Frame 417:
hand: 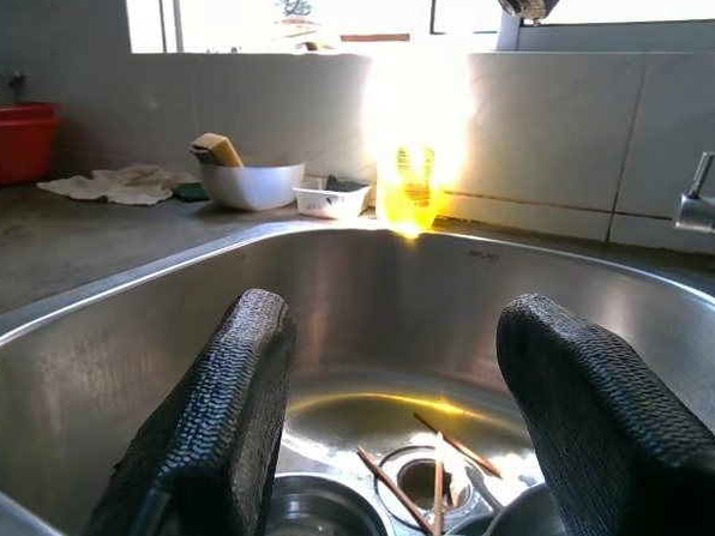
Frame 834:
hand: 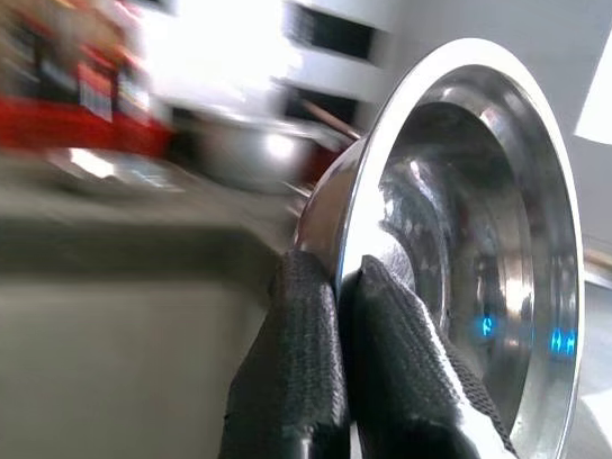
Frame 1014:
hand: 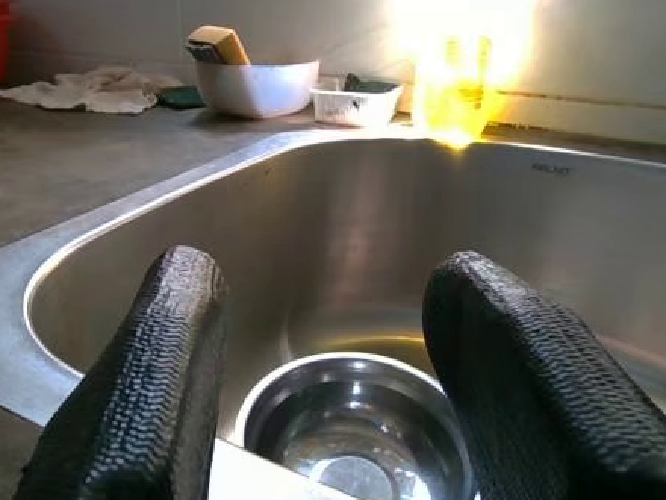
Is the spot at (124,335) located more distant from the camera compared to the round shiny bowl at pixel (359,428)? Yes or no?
no
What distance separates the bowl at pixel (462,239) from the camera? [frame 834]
191 mm
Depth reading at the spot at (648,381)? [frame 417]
65 mm
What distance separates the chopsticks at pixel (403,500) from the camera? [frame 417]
445 mm
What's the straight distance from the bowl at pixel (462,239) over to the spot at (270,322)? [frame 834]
139 mm
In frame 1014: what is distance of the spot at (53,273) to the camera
294 mm
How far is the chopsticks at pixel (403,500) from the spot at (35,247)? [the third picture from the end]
405 mm
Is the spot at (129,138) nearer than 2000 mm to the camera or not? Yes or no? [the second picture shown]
yes
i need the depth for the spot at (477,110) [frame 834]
158 mm
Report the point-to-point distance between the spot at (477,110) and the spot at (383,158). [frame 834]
81 mm
